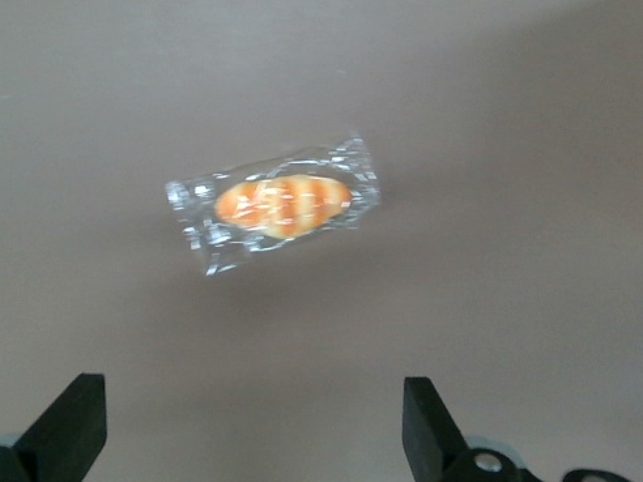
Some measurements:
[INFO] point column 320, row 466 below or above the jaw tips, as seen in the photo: below
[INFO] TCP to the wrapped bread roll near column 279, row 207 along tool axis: 350 millimetres
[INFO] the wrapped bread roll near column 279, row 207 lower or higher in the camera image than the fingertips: higher
